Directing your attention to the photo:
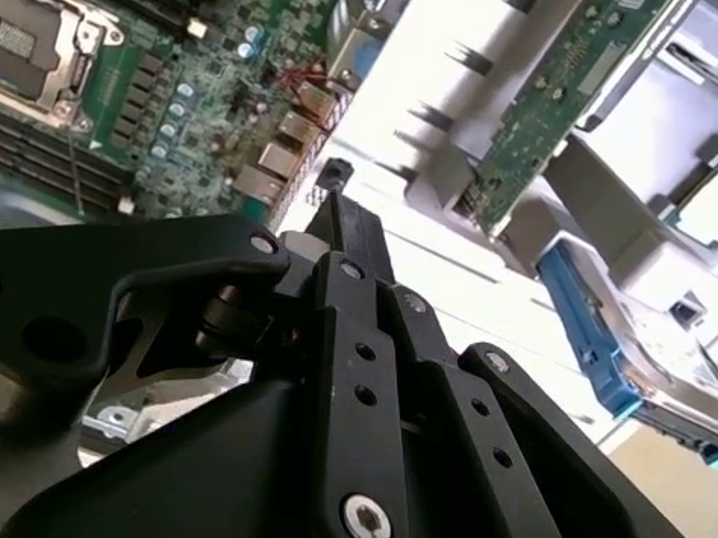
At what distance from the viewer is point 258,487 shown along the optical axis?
69 mm

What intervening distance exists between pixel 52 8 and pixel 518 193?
258 millimetres

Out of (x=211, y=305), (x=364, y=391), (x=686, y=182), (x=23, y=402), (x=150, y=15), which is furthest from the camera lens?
(x=686, y=182)

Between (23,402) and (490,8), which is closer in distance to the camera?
(23,402)

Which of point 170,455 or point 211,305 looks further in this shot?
point 211,305

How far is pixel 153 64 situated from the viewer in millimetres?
308

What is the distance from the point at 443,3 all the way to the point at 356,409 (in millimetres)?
303

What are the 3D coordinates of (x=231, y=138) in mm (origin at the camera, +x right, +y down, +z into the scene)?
(-74, -76, 341)

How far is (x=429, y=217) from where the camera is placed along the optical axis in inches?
15.86

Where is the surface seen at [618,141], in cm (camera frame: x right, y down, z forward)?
(15.8, -7.8, 37.2)

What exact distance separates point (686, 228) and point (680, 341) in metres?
0.080

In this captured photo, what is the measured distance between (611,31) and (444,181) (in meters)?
0.119

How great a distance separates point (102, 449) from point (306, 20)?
0.233 m

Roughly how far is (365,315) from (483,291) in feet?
1.135

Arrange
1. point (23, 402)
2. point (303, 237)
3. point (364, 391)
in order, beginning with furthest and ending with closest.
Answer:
point (303, 237) > point (364, 391) > point (23, 402)

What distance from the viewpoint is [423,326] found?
0.118m

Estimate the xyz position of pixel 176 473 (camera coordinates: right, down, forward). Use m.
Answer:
(-0.020, 0.022, 0.065)

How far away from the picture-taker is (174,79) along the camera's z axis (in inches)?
12.61

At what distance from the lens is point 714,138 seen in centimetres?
37.3

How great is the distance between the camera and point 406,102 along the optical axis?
0.359 metres

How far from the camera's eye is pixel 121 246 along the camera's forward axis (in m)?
0.088

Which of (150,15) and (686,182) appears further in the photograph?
(686,182)

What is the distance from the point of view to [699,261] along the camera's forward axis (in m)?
0.258
